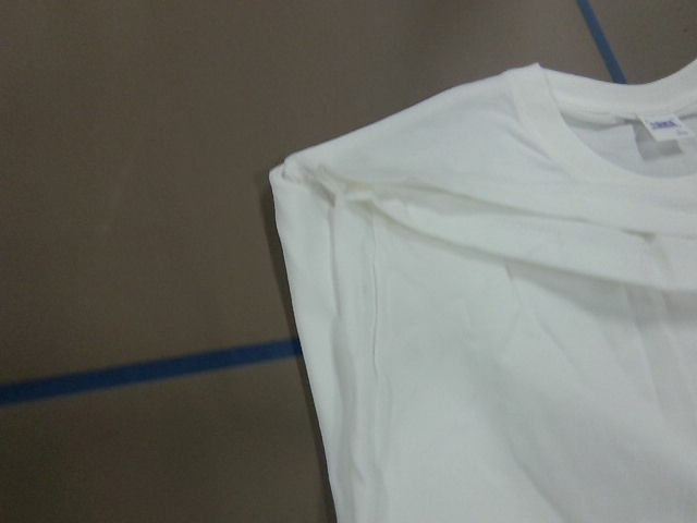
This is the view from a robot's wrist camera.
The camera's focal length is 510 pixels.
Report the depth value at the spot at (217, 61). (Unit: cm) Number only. 27.1
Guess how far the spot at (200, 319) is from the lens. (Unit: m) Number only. 0.232
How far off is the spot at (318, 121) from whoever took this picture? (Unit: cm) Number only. 27.3
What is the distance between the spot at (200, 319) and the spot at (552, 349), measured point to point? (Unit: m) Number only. 0.177
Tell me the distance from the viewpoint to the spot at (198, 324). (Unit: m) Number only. 0.231
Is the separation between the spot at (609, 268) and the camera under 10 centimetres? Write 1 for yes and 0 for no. 0
